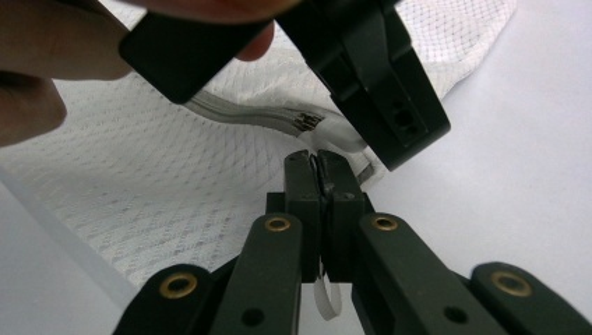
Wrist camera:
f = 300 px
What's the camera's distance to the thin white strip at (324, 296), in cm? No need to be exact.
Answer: 9 cm
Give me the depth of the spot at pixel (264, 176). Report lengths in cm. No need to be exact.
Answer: 15 cm
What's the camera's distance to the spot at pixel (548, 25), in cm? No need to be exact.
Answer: 26 cm
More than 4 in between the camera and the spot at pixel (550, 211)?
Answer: Yes
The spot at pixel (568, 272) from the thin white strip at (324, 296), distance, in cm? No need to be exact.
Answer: 12 cm
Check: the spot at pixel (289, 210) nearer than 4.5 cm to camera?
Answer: No
